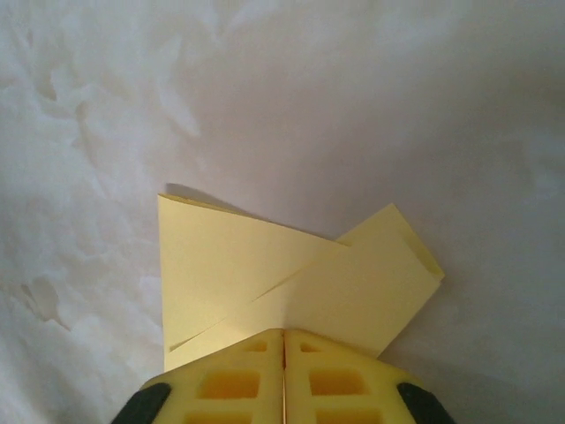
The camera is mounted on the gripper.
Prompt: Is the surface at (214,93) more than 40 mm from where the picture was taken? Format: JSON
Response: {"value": true}

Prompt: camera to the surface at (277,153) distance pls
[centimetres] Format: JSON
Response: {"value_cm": 8.3}

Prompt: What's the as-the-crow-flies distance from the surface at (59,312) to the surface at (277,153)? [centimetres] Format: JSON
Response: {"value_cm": 15.4}

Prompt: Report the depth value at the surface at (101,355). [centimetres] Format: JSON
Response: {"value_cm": 15.9}

